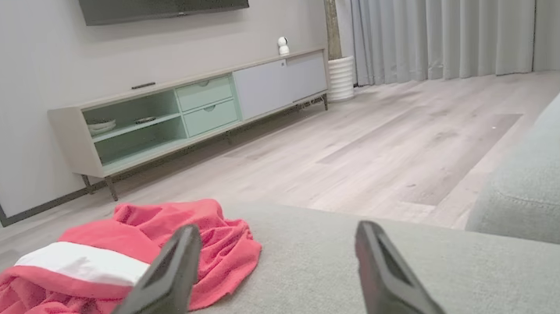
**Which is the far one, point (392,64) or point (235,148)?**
point (392,64)

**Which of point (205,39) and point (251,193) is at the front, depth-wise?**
point (251,193)

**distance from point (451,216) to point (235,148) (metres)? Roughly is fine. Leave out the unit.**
1.6

